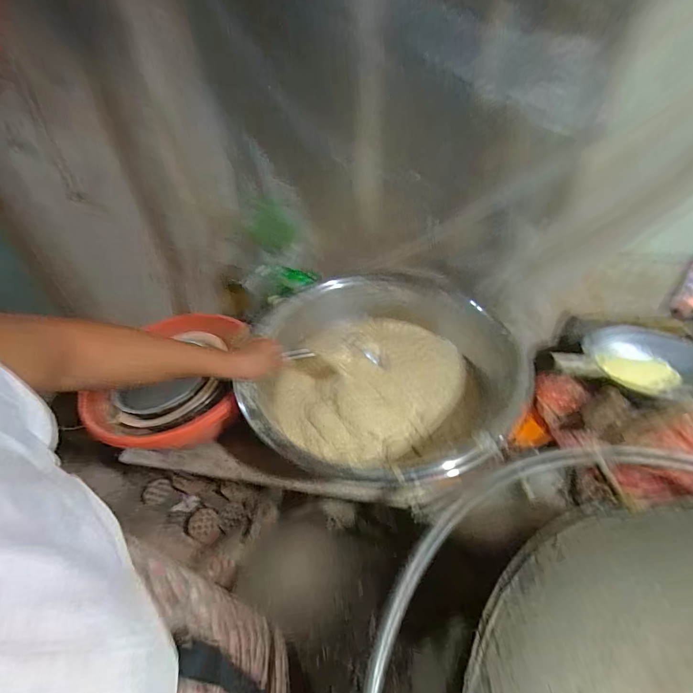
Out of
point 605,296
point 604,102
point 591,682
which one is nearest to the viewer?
point 591,682

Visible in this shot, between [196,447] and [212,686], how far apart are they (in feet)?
1.673

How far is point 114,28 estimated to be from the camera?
64.7cm

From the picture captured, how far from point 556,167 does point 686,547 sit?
69.7 centimetres

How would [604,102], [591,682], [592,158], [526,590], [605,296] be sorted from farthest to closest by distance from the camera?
1. [605,296]
2. [592,158]
3. [604,102]
4. [526,590]
5. [591,682]

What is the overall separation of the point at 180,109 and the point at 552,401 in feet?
3.315

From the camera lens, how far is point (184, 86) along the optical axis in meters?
0.686

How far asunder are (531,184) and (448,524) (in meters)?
0.716

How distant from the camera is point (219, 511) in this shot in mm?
1248

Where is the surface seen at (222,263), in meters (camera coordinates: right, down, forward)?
(-0.371, -0.248, 1.058)

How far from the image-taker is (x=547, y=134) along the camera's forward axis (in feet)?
2.280

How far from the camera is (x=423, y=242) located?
908 mm

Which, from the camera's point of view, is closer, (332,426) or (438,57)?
(438,57)

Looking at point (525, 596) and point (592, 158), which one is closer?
point (525, 596)

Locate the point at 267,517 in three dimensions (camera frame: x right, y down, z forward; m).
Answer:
(-0.278, 0.601, 1.246)

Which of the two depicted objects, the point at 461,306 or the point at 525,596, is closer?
the point at 525,596

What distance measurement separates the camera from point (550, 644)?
1.206 ft

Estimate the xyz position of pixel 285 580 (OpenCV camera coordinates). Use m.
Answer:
(-0.208, 0.797, 1.206)

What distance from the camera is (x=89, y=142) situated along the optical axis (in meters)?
0.902

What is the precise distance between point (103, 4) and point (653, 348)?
1307mm

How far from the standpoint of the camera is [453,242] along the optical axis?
88.2cm

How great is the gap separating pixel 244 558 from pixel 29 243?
1277 mm

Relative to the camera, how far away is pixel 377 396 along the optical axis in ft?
2.696
